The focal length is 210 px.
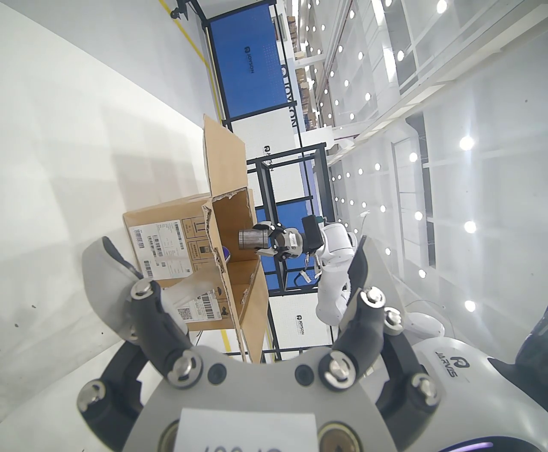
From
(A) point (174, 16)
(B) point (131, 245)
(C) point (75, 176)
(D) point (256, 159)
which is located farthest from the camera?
(A) point (174, 16)

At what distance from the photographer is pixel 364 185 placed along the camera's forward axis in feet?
19.002

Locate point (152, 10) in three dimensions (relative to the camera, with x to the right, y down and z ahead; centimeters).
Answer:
(-97.5, -194.7, 164.1)

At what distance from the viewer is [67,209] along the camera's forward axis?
0.828 ft

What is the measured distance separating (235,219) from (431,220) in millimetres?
4958

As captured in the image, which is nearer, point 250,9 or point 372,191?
point 250,9

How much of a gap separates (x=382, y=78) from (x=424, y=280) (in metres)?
4.355

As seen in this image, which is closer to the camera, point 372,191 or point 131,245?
point 131,245

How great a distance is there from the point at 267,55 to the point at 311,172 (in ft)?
6.008

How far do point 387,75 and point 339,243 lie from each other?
5.030 meters

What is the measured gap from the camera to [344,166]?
20.192ft

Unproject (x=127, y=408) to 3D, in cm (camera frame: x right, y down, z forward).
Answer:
(-4.8, 6.4, 6.8)

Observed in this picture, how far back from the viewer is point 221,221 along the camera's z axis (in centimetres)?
61.7

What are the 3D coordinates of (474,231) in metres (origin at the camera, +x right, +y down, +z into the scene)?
(3.594, 0.034, 3.245)

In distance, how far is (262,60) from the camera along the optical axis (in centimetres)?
293.3

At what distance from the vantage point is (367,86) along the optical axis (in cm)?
431.2

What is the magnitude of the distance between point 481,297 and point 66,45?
528.3 centimetres

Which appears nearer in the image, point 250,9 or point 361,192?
point 250,9

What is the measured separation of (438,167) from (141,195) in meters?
4.987

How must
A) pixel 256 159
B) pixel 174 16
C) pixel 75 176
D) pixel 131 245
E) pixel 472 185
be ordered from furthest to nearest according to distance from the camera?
1. pixel 472 185
2. pixel 174 16
3. pixel 256 159
4. pixel 131 245
5. pixel 75 176

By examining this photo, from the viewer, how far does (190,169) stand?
603 millimetres

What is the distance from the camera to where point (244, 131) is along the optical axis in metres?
3.166

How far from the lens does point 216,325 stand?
35.5 cm
